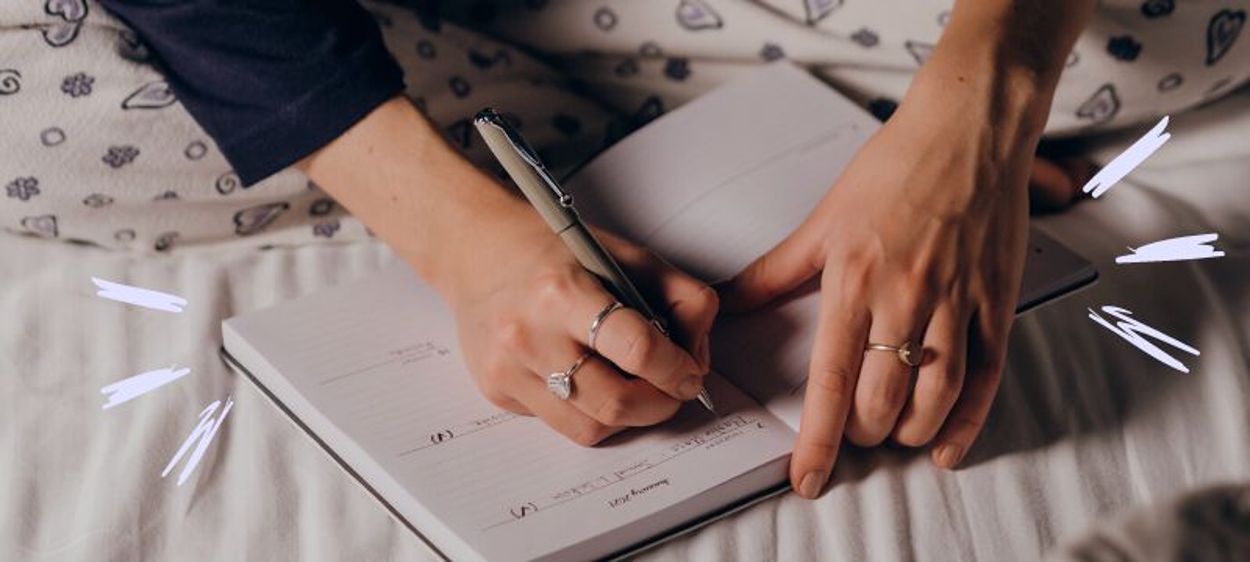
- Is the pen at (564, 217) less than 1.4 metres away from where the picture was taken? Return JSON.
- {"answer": true}
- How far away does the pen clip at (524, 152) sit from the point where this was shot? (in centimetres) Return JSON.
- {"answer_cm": 66.7}
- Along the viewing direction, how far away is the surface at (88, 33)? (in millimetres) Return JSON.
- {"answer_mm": 795}
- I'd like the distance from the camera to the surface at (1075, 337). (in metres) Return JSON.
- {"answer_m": 0.754}
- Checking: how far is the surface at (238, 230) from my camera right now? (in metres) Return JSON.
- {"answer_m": 0.836}
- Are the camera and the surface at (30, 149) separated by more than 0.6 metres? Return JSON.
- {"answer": true}
